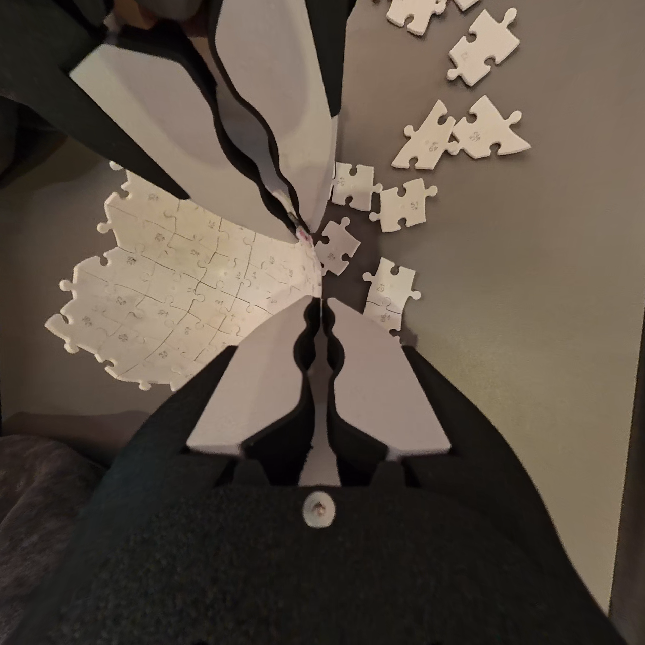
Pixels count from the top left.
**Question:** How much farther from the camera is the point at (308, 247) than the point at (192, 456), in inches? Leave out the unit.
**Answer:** 3.0

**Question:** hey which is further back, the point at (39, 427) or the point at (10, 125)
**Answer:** point at (39, 427)

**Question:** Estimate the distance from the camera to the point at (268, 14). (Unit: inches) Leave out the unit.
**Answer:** 2.8

